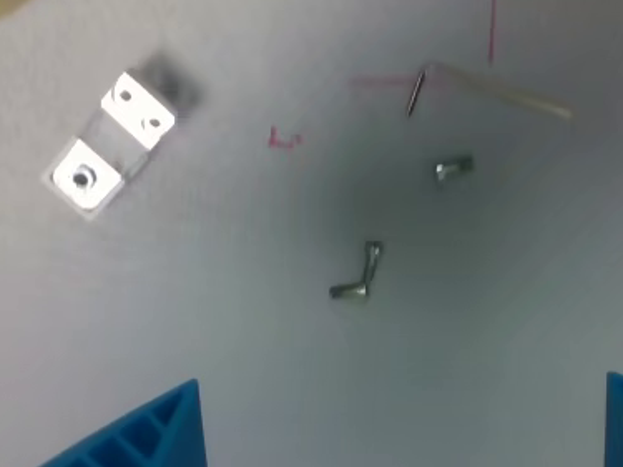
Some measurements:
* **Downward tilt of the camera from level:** 75 deg
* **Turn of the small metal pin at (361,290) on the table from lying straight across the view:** 55 deg
